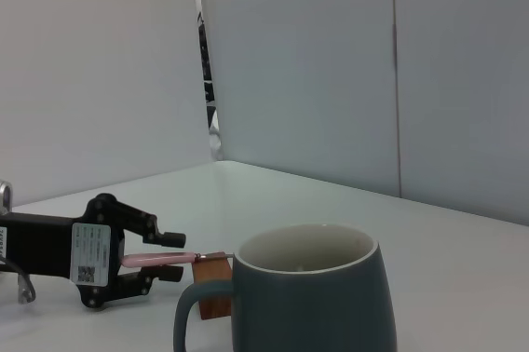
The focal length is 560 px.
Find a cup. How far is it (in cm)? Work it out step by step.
Position in the image: (312, 318)
Opposite edges: (175, 318), (393, 318)
Apparent span = 393 - 175 = 218 px
Physical span ~ 11.9 cm
Depth = focal length * physical span / apparent span = 560 * 11.9 / 218 = 30.6 cm
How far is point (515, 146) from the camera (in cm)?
56.0
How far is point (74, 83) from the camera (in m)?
0.87
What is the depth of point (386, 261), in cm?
51.0
